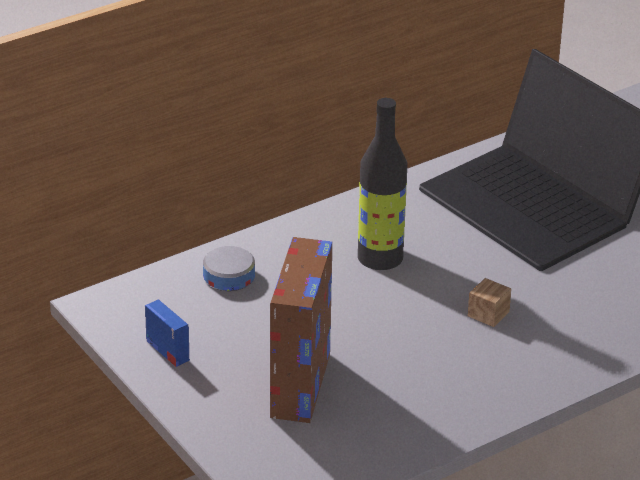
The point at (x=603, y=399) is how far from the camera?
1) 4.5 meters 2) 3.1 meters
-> 2
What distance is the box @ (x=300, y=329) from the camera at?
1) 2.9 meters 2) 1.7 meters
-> 1
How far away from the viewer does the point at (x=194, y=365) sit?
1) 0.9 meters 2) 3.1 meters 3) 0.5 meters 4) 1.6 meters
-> 2
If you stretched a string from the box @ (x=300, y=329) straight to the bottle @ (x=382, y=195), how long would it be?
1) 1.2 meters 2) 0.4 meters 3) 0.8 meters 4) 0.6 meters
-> 2
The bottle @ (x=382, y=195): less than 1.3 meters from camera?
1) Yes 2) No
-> 2
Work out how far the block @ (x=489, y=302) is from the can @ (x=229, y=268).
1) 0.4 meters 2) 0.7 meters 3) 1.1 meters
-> 1
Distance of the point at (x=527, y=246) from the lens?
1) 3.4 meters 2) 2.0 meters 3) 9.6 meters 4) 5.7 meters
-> 1
